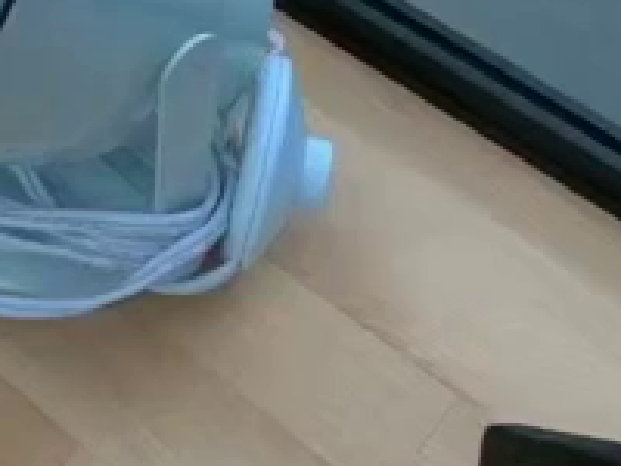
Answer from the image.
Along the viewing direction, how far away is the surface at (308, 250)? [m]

The depth is 0.359 m.

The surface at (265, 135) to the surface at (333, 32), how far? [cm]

It comes to 13.0 cm.

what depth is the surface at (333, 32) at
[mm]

Looks like 416 mm.

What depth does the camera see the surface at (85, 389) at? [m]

It's about 0.313 m away.

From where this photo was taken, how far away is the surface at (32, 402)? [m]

Maybe 0.307 m.

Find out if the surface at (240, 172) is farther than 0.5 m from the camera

no

